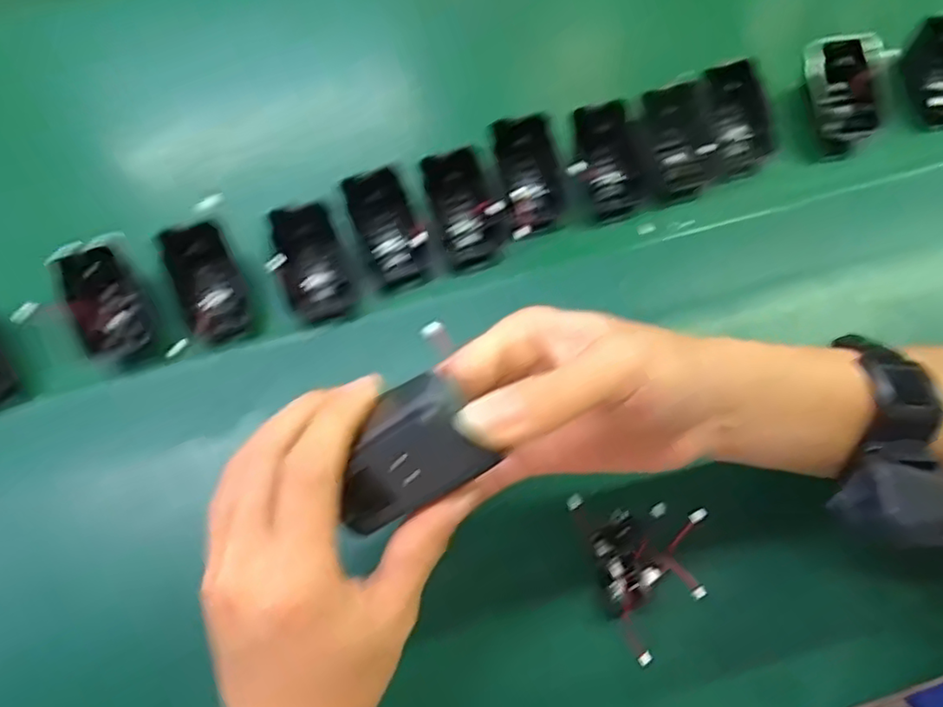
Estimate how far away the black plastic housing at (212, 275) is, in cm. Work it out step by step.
Endpoints: (185, 226), (228, 342)
Actual size: about 8.2 cm
Size in the image = sqrt((228 - 185)^2 + (342 - 226)^2) = 124 px
Focal length: about 630 px
Depth = focal length * actual size / size in the image = 630 * 8.2 / 124 = 41.7 cm
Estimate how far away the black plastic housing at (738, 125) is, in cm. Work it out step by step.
Endpoints: (725, 63), (751, 173)
Actual size: about 7.9 cm
Size in the image = sqrt((751 - 725)^2 + (173 - 63)^2) = 113 px
Depth = focal length * actual size / size in the image = 630 * 7.9 / 113 = 44.0 cm
